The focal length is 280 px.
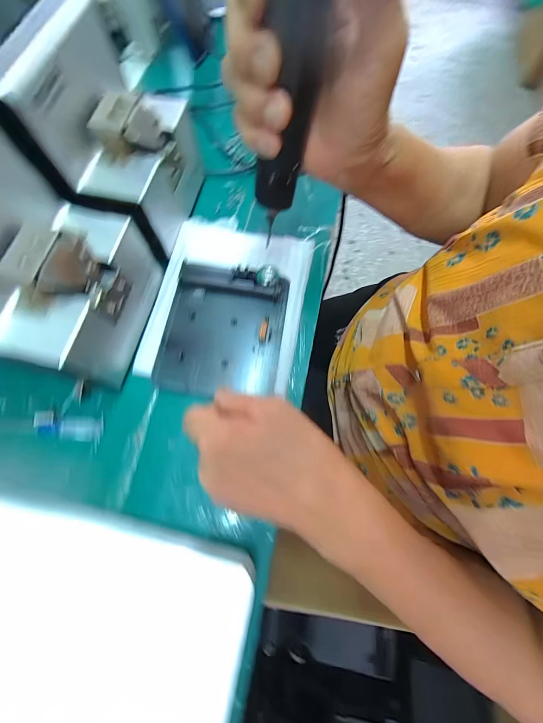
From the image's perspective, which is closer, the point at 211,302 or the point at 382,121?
the point at 382,121

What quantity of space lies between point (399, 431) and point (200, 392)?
18.5 centimetres

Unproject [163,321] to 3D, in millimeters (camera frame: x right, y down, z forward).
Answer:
(-105, -39, 276)

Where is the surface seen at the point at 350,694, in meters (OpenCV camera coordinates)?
(0.138, 0.584, 0.498)

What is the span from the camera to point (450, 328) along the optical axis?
0.232m

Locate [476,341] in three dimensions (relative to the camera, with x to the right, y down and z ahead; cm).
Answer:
(15.5, -1.5, 21.6)

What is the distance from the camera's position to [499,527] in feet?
0.579

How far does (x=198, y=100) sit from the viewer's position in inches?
14.48

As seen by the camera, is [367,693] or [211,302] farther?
[367,693]

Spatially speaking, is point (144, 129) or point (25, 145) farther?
point (144, 129)

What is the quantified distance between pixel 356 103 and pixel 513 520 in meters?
0.271

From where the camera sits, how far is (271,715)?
0.489m

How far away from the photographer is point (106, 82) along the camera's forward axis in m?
0.243

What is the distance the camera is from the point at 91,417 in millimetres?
253

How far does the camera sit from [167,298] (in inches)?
11.13

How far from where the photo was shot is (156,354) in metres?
0.268

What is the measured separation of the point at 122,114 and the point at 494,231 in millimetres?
300

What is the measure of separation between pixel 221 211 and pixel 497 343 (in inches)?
11.70

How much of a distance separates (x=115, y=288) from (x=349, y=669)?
0.688 meters

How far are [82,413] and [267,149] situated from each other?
0.257 m

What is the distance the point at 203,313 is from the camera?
0.281m

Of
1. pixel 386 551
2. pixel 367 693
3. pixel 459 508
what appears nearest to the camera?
pixel 386 551

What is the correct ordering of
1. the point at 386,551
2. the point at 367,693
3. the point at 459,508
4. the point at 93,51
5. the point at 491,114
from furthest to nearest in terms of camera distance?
the point at 491,114 → the point at 367,693 → the point at 93,51 → the point at 459,508 → the point at 386,551
